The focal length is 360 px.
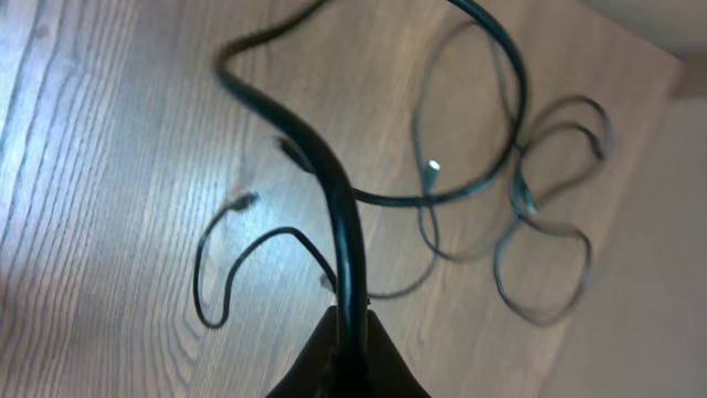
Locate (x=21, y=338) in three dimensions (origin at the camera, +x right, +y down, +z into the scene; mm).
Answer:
(-321, 134, 343)

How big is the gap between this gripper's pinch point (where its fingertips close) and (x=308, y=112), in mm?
308

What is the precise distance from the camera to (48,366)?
1.167 feet

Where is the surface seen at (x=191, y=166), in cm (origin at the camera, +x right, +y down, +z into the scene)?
(-16.0, -3.3, 35.2)

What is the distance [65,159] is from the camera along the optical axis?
32.0 cm

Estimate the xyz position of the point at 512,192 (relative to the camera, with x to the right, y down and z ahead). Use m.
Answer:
(0.208, -0.009, 0.474)

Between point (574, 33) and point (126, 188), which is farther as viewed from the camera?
point (574, 33)

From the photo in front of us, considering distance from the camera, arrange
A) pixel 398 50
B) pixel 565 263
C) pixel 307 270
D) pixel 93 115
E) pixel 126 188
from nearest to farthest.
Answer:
pixel 93 115 → pixel 126 188 → pixel 398 50 → pixel 307 270 → pixel 565 263

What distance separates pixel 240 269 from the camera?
39.0 centimetres

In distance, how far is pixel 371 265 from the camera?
1.431ft

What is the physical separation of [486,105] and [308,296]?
0.312 m

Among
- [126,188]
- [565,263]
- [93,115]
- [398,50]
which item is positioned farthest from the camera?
[565,263]

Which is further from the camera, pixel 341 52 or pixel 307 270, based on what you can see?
pixel 307 270

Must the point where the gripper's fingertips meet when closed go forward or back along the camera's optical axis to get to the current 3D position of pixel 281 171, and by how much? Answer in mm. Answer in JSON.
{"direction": "forward", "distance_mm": 283}

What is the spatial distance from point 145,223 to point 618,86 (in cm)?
61.0

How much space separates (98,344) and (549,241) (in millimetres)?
571

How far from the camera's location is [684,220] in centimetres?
46.8

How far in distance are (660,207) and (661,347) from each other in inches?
7.34

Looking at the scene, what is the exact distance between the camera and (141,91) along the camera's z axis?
325mm

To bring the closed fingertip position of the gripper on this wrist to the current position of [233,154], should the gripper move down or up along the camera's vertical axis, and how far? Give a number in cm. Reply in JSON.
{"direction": "up", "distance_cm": 7.9}

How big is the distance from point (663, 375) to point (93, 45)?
0.725 metres

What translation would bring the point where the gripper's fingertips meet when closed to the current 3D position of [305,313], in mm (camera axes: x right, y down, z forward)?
(-57, 101, 330)

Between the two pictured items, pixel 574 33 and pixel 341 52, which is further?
pixel 574 33

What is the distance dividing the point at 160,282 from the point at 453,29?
1.364ft

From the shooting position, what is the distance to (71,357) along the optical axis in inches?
14.17

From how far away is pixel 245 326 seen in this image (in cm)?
40.7

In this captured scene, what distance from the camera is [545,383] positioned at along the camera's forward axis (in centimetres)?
58.2
